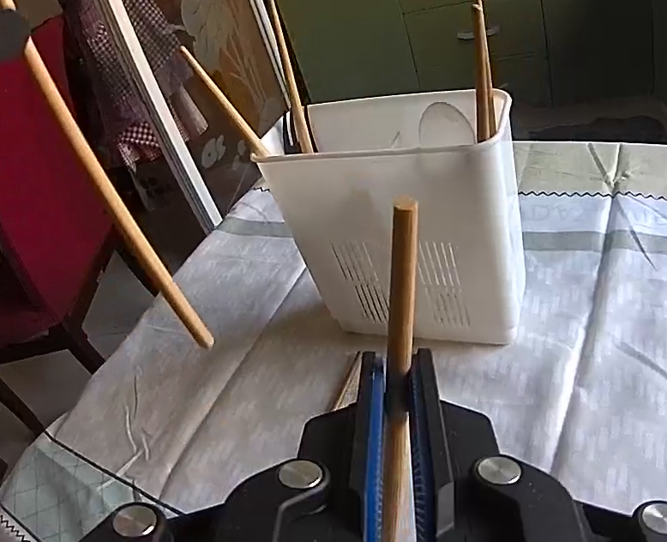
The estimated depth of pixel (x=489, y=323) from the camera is 0.324 meters.
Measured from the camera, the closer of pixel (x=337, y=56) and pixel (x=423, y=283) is pixel (x=423, y=283).
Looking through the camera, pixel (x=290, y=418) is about 0.352 meters away.
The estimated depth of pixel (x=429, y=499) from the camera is 0.077 meters.
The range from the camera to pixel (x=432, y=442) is 0.087 meters.
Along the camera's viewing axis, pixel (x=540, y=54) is 1.619 meters out.
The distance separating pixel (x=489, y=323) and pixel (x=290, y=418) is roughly 0.148 meters.
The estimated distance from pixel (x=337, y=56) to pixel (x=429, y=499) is 1.828 meters.
